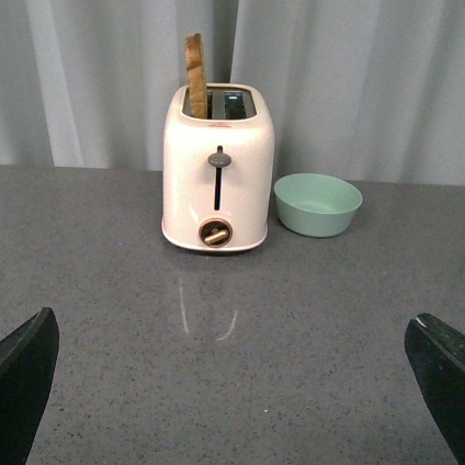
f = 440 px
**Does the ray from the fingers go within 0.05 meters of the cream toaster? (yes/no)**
no

